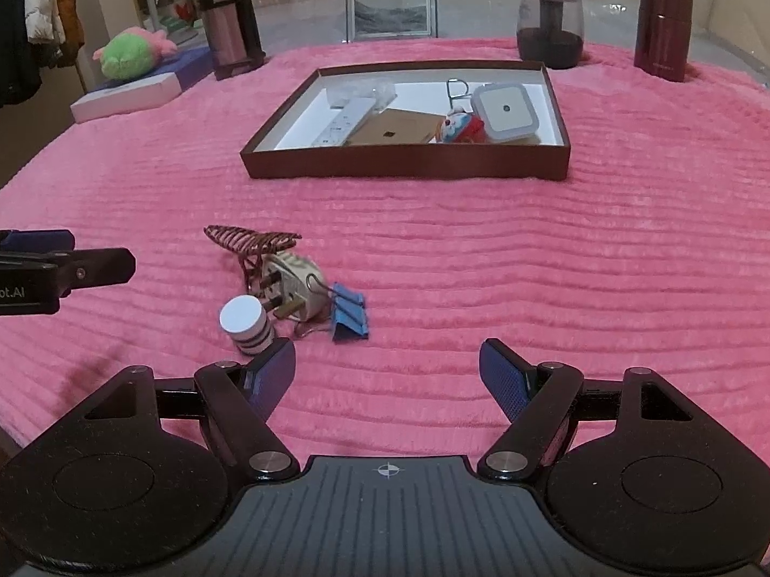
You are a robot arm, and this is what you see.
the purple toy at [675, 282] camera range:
not in the image
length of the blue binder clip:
4 cm
